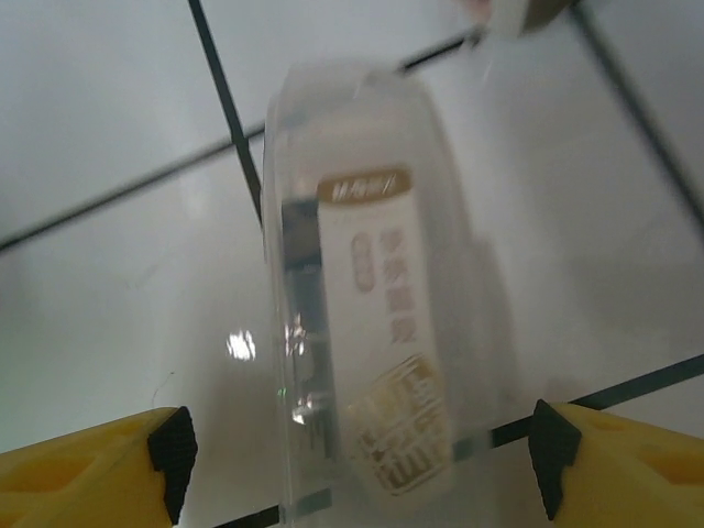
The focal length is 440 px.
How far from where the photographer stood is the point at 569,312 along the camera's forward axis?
0.339 ft

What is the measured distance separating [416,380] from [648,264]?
6.3 cm

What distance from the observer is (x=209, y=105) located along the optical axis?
0.13 meters

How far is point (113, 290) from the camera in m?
0.13

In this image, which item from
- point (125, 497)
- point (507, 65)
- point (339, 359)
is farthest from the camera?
point (507, 65)

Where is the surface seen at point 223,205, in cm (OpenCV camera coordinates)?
(-3.7, -1.8, 12.5)

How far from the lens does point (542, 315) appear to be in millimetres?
104

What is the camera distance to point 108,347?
12.3 cm

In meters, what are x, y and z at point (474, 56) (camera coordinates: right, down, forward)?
(0.034, -0.059, 0.120)

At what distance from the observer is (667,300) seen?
100 mm

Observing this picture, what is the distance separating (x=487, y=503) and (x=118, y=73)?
16.6cm

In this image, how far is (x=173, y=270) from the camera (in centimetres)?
12.4

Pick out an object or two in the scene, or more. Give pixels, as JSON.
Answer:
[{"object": "small clear tube", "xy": [363, 319]}]

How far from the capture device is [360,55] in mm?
127

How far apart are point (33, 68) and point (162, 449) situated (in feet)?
0.47

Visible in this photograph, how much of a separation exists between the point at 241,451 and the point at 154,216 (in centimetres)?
7.2

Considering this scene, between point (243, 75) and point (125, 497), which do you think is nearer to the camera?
point (125, 497)
